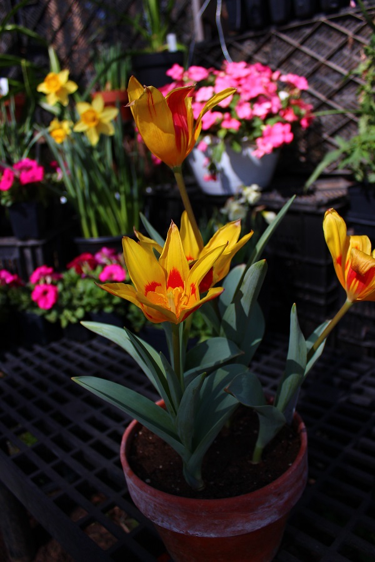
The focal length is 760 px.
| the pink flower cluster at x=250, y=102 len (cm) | 34 |
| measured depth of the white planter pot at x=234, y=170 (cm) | 177 |
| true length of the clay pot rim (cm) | 22 |
